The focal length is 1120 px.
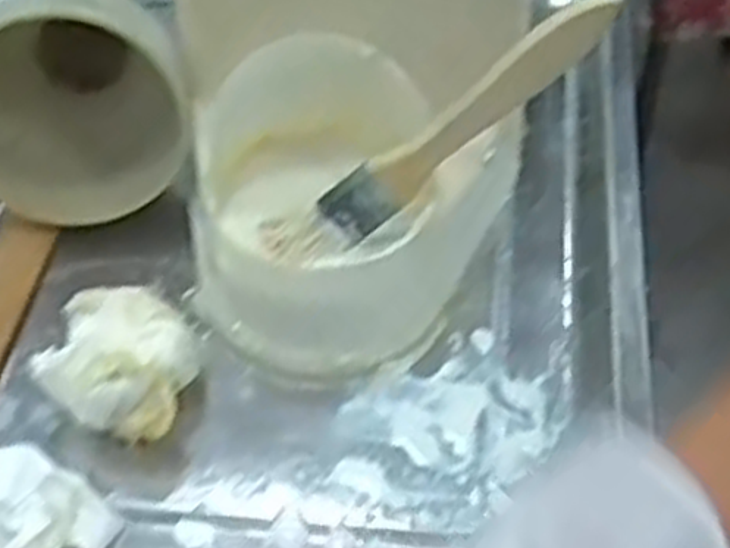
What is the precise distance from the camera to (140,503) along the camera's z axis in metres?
0.40

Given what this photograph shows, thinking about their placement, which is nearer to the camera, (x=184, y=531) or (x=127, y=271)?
(x=184, y=531)

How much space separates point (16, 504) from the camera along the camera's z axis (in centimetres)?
37.1

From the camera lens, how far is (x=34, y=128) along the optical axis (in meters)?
0.48

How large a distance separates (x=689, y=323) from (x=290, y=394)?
3.642 feet

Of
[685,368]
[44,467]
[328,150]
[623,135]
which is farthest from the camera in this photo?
[685,368]

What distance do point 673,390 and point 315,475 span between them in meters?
1.14

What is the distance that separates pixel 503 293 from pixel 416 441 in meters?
0.08

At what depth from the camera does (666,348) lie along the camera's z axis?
1454mm

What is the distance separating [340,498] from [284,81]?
151 millimetres

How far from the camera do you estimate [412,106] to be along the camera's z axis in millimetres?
401

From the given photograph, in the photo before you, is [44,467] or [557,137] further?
[557,137]

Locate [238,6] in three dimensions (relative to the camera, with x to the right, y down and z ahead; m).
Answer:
(-0.047, -0.100, 0.419)

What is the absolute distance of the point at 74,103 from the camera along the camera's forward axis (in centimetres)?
49.4

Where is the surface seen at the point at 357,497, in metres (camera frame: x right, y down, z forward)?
(-0.002, 0.078, 0.391)

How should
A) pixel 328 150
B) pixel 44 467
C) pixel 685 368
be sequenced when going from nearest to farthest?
pixel 44 467, pixel 328 150, pixel 685 368

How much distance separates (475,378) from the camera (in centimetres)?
42.2

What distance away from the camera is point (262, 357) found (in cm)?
42.2

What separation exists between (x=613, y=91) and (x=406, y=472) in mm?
211

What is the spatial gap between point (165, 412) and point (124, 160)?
13.7cm

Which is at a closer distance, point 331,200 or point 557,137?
point 331,200

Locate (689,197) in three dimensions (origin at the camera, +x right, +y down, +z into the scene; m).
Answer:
(0.410, -0.096, 1.394)

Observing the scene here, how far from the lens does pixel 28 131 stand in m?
0.48
